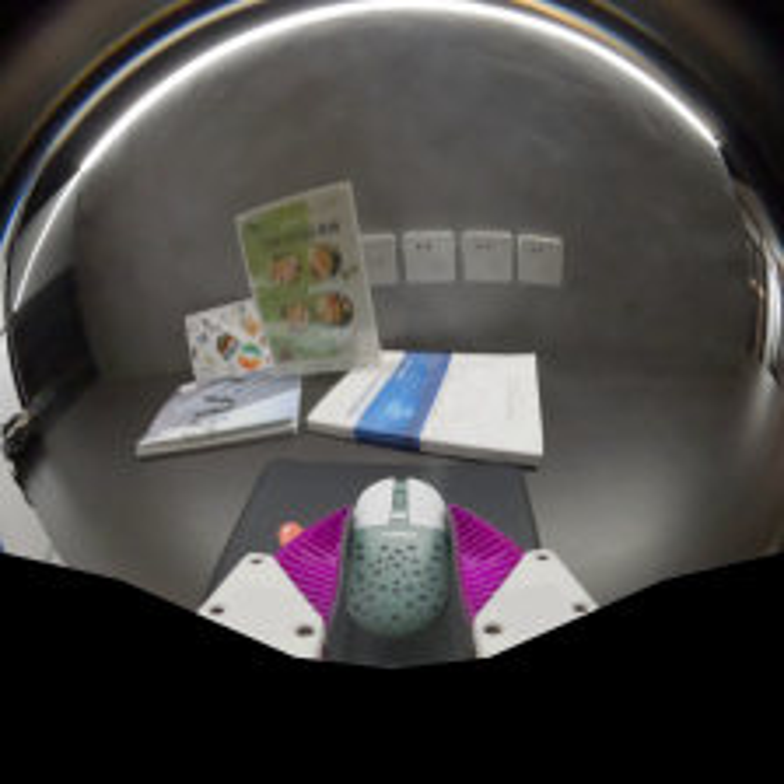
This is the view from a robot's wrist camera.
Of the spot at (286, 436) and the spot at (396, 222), the spot at (286, 436) is lower.
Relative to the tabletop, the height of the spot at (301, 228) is 26.7 centimeters.
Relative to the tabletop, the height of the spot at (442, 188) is 31.9 centimeters.
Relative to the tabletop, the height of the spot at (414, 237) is 22.9 centimeters.
